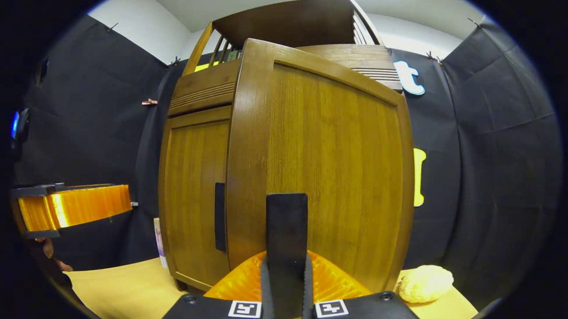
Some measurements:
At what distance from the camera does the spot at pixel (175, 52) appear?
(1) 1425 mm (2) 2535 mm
(1) 1425 mm

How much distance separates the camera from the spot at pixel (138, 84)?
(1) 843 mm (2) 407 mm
(1) 843 mm

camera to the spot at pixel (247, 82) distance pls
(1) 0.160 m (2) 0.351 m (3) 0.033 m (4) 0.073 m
(1) 0.160 m

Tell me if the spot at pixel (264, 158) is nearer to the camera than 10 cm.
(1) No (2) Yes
(1) No

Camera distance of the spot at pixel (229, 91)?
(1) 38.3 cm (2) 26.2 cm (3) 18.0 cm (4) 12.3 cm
(1) 38.3 cm

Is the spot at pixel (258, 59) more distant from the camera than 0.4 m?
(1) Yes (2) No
(2) No

